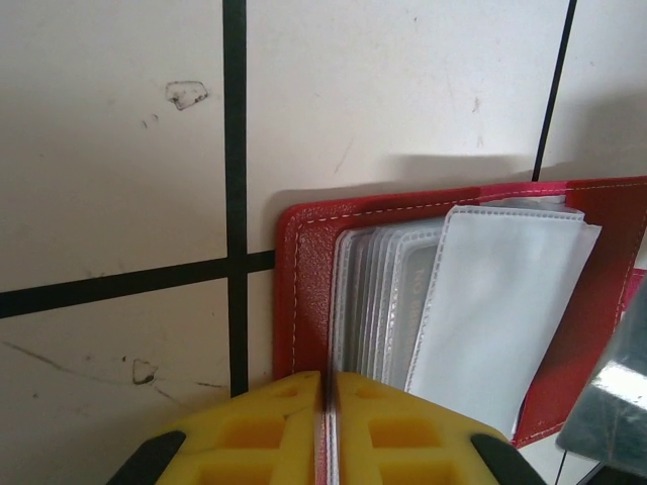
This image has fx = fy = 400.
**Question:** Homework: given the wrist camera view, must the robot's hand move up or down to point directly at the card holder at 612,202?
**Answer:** Up.

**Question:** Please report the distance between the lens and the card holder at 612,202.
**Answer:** Roughly 13.4 centimeters.

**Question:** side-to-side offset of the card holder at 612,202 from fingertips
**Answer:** Right 9.7 centimeters.

